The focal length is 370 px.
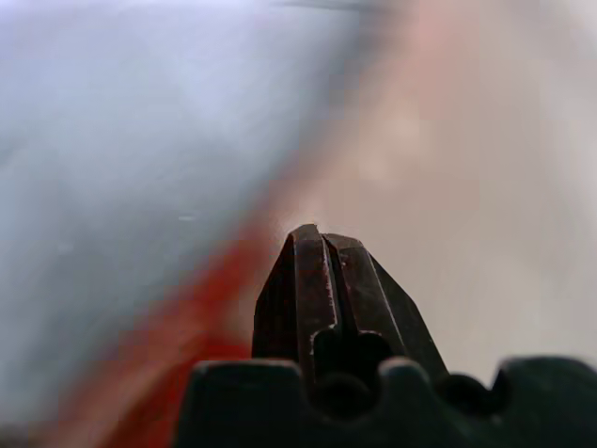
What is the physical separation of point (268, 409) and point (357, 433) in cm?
1.2

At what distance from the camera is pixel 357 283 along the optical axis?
0.228ft

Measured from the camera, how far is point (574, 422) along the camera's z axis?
0.168 feet

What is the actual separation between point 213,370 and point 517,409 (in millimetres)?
44

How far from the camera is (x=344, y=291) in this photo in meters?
0.068

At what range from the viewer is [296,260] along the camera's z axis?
75mm

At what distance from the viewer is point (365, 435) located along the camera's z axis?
0.048 metres

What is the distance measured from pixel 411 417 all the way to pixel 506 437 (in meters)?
0.013

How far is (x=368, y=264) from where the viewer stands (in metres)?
0.075

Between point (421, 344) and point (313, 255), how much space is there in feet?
0.086

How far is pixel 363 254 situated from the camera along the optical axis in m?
0.078

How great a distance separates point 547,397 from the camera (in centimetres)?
5.4

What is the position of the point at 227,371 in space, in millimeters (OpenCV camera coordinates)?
(-11, 22, 56)

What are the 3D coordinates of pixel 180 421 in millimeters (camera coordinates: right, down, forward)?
(-16, 27, 50)

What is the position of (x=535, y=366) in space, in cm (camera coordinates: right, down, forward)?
(3.8, 2.3, 5.9)

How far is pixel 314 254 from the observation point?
76 millimetres
